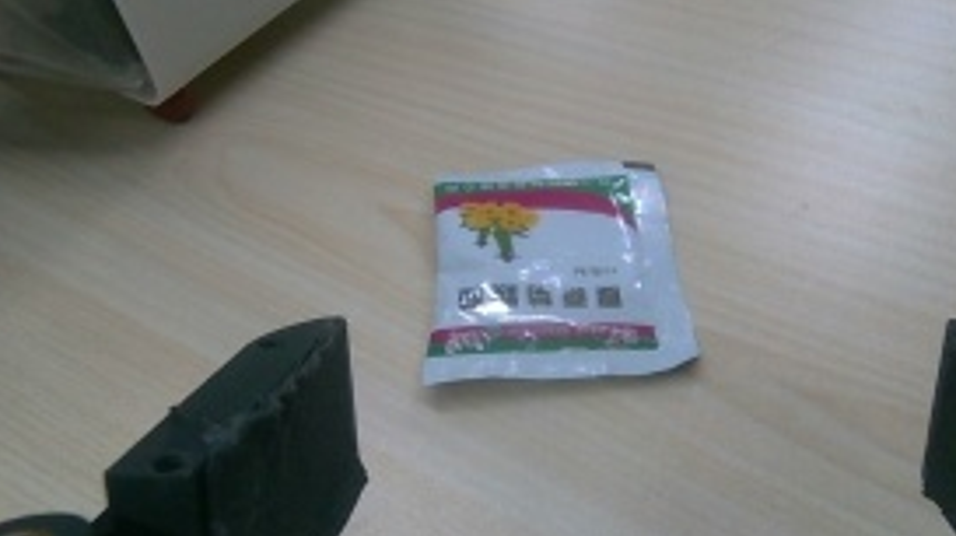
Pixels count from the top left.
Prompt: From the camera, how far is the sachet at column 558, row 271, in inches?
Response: 8.1 in or so.

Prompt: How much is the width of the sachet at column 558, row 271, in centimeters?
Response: 6.6 cm

